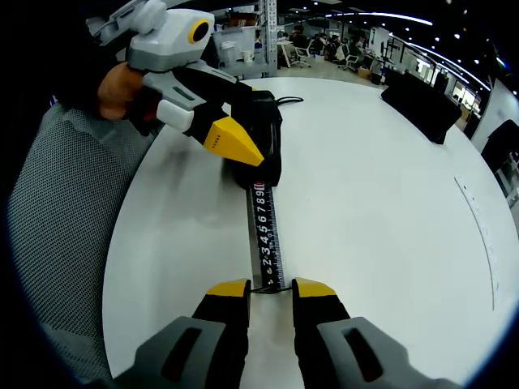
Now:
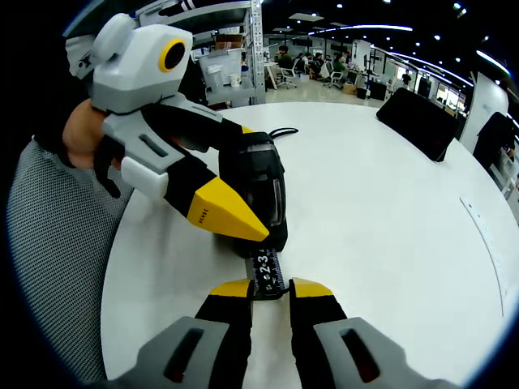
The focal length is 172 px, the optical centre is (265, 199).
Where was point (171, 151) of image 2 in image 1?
[197, 97]
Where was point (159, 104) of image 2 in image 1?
[185, 67]
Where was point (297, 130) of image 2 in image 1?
[302, 100]
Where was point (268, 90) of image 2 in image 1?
[282, 68]
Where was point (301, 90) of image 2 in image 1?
[315, 70]
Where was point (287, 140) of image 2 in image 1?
[292, 108]
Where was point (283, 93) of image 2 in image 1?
[296, 71]
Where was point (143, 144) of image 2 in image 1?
[176, 92]
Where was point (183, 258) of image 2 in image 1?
[195, 192]
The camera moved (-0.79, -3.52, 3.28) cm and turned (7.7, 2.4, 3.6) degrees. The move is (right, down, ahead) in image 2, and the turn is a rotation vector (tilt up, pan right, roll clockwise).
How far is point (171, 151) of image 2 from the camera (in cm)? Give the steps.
In image 1: (197, 97)
Lens distortion: too large to triangulate
Depth by eye ~ 9.3 cm
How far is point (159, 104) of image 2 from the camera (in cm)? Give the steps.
In image 1: (185, 67)
Lens distortion: too large to triangulate
Depth by eye ~ 10.8 cm
